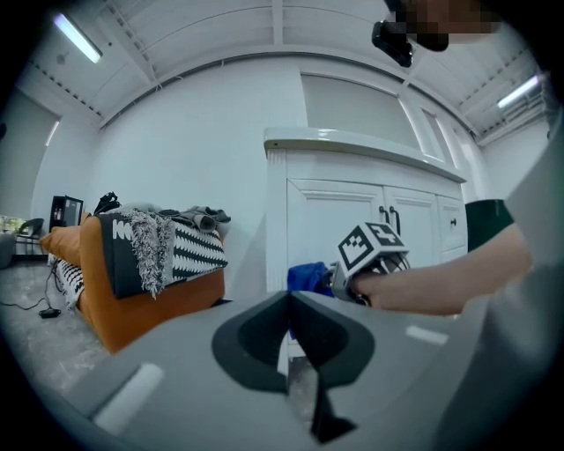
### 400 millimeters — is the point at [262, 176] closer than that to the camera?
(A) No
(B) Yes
(A)

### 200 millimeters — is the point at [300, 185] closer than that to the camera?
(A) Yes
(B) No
(B)

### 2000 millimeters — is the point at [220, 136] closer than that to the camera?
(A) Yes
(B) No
(A)

